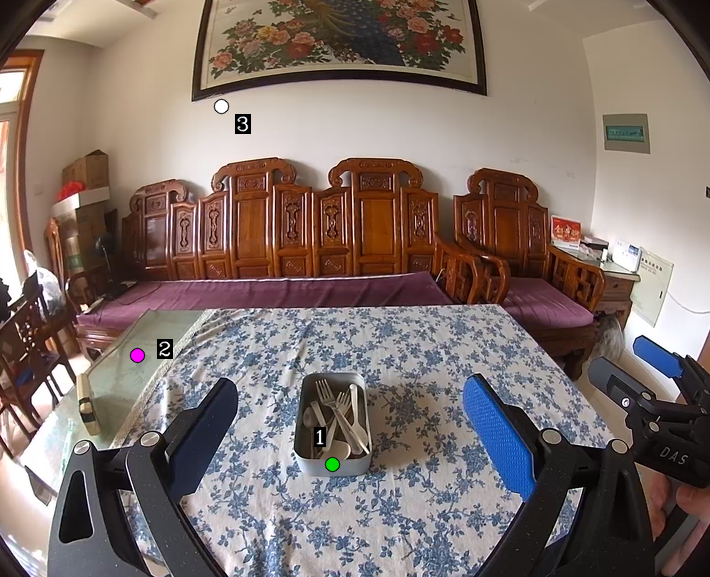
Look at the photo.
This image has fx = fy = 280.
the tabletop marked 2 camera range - 0.63 m.
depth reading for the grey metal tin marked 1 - 0.36 m.
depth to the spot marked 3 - 1.30 m.
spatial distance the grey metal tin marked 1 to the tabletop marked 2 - 0.68 m.
